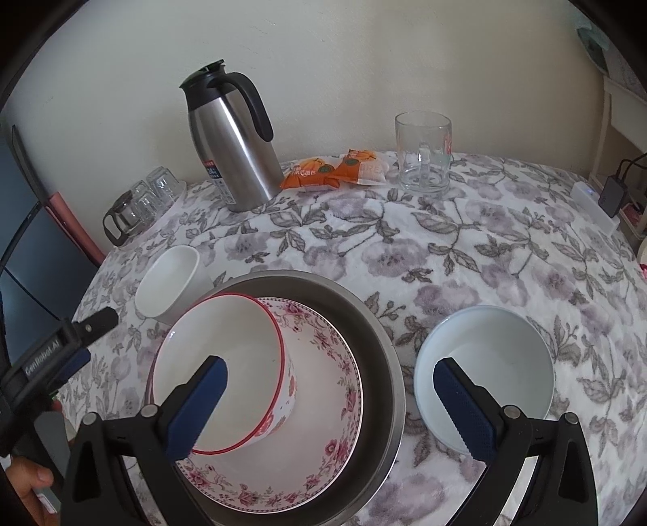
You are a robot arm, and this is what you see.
camera to the flowered tablecloth at <465, 250> distance pls
Use millimetres. Digits only.
264
Estimate the camera's range to the point at <403, 179>. Use millimetres. Digits only.
345
Determine whether the point at <307, 129> or the point at <293, 459> is closer to the camera.
point at <293, 459>
Is the separation between the point at <397, 476> and the camera under 100 millimeters? Answer yes or no.
No.
Which is closer: the point at <293, 146>, the point at <258, 485>?
point at <258, 485>
How far off is the point at <403, 179> from the point at <258, 485>? Use millimetres. Digits only.
413
How far away from the viewer does the point at <197, 456> sit? Use millimetres. Digits only.
155
